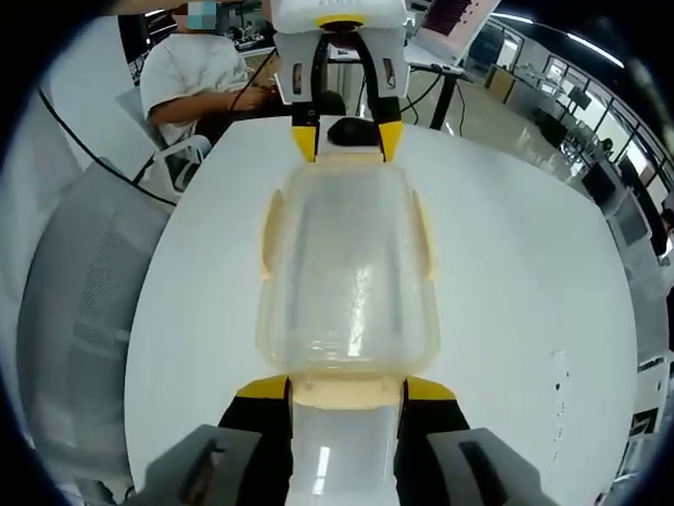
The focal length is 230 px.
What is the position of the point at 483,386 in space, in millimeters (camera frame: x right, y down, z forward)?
(159, 142, 179)

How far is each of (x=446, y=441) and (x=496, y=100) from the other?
5.042 metres

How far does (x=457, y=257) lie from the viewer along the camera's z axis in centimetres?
25.5

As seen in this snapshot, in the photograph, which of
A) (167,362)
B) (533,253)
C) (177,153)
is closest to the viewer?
(167,362)

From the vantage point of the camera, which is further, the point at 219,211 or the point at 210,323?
the point at 219,211

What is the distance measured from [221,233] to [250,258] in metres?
0.060

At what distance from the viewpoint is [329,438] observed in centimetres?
16.0

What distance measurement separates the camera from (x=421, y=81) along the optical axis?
213.3cm

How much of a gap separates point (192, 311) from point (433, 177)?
1.252 feet

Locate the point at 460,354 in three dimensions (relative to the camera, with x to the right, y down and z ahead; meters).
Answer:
(0.131, 0.106, 0.199)

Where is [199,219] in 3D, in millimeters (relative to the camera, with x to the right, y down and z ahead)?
(-194, -49, 279)

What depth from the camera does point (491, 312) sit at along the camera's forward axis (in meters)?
0.221

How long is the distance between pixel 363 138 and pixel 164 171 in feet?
2.612

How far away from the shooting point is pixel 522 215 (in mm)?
302

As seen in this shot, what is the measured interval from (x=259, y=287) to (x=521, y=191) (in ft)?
1.605

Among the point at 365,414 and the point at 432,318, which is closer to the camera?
the point at 365,414

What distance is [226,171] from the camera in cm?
32.9

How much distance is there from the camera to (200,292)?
0.228m

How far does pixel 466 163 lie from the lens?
1.167 feet

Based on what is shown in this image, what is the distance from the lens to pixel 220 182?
1.033ft

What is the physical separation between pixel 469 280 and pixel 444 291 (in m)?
0.041

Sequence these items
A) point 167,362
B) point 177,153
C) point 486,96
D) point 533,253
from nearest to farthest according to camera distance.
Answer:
point 167,362 → point 533,253 → point 177,153 → point 486,96

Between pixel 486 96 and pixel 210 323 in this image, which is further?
pixel 486 96
